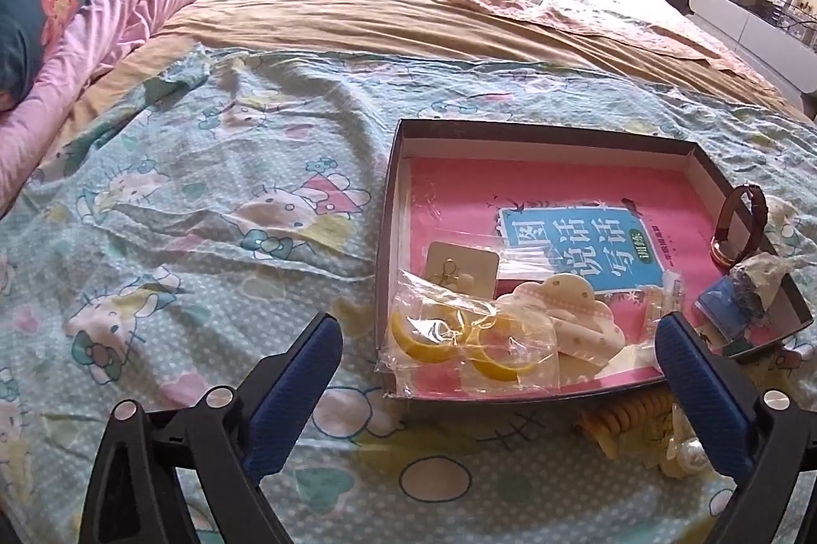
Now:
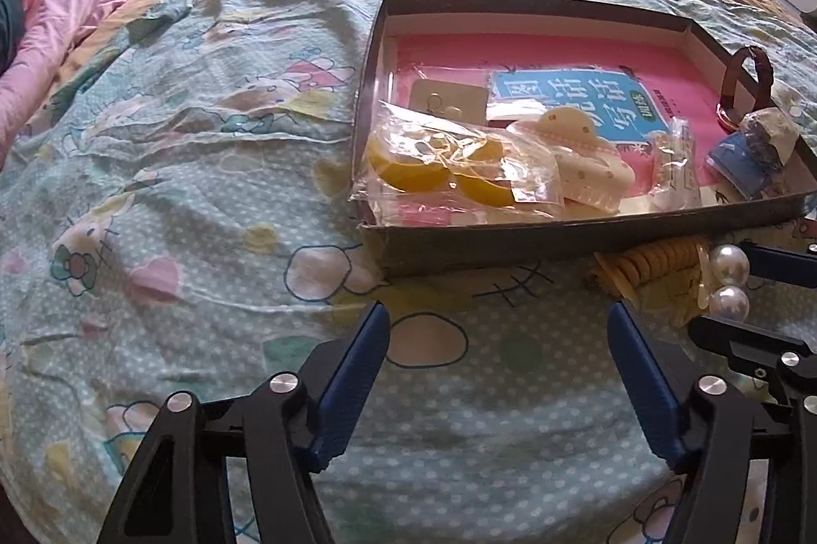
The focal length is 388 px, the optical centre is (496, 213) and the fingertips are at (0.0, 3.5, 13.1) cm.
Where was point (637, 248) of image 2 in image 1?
[619, 402]
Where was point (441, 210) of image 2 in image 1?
[453, 381]
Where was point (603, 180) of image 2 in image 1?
[597, 346]
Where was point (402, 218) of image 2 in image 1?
[421, 388]
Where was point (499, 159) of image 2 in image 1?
[506, 340]
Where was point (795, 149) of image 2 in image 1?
[781, 287]
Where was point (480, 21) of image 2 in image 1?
[492, 149]
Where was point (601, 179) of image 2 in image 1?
[595, 345]
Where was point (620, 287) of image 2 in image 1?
[600, 438]
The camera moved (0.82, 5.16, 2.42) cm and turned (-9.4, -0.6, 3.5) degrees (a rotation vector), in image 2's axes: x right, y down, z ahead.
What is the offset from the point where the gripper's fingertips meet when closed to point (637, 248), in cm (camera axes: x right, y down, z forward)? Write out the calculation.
Same point in image 1: (619, 402)
Lens distortion: too large to triangulate
Depth by eye ≈ 17.6 cm
Right of the camera ≈ 6.7 cm
Down from the camera ≈ 1.7 cm
From the fingertips = (right, down, depth) − fingertips = (6.7, 1.7, 17.6) − (0.0, 3.5, 13.1) = (6.7, -1.8, 4.5) cm
Between the fingers? no
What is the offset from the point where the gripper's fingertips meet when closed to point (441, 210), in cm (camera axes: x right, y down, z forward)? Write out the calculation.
Same point in image 1: (453, 381)
Lens distortion: too large to triangulate
Depth by eye ≈ 15.1 cm
Right of the camera = (x − centre x) × depth ÷ focal length = (441 − 496) × 15.1 ÷ 388 = -2.1 cm
Down from the camera = (y − centre y) × depth ÷ focal length = (210 − 213) × 15.1 ÷ 388 = -0.1 cm
From the fingertips = (right, down, depth) − fingertips = (-2.1, -0.1, 15.1) − (0.0, 3.5, 13.1) = (-2.1, -3.6, 2.0) cm
Between the fingers? no
